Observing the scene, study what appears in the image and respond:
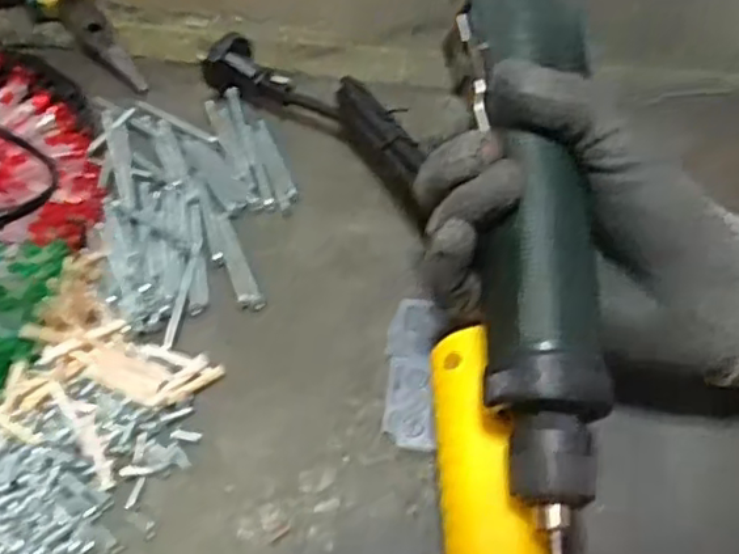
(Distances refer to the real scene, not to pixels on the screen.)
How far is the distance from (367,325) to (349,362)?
0.020 metres

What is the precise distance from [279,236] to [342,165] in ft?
0.177

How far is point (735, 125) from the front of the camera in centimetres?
42.1

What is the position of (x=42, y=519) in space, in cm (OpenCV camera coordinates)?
(-12.7, 9.4, 31.1)

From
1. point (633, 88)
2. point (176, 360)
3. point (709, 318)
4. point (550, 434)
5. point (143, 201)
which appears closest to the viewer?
point (550, 434)

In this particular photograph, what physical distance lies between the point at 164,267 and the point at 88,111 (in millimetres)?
120

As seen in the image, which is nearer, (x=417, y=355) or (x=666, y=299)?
(x=666, y=299)

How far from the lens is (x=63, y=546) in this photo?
30.7cm

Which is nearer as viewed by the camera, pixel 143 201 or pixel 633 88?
pixel 143 201

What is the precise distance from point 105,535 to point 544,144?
22.2 cm

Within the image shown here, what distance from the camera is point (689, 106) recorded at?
425 mm

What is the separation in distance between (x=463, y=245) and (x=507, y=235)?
0.017 metres

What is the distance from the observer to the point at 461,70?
0.321 meters

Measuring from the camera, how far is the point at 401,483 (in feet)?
1.059

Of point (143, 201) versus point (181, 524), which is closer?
point (181, 524)

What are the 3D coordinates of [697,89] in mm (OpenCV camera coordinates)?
(176, -101, 434)

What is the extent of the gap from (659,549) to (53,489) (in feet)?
0.763

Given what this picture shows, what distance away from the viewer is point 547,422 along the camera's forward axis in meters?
0.266

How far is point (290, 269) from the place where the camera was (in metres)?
0.379

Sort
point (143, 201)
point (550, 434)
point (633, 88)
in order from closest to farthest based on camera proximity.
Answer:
1. point (550, 434)
2. point (143, 201)
3. point (633, 88)

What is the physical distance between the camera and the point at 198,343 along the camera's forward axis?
35.4 centimetres

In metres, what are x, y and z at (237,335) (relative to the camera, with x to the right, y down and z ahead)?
(-0.059, 0.026, 0.358)

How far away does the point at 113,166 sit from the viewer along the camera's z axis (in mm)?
401
